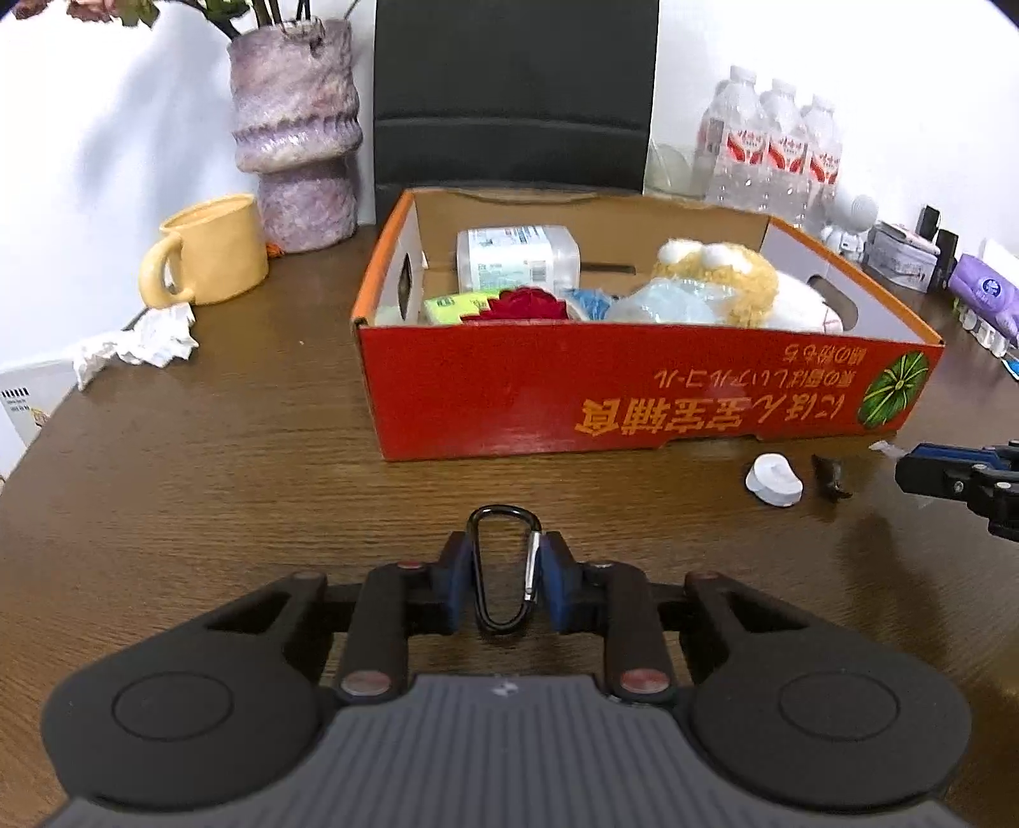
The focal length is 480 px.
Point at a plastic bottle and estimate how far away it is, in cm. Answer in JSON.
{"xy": [516, 257], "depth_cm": 30.3}
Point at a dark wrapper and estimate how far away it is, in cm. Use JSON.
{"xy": [832, 476], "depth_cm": 20.1}
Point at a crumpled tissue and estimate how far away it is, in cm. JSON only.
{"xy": [137, 340], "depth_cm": 27.3}
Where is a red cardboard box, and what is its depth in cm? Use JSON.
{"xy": [637, 400], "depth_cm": 19.7}
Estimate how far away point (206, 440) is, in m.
0.22
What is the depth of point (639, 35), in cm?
30.2
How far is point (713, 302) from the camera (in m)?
0.21
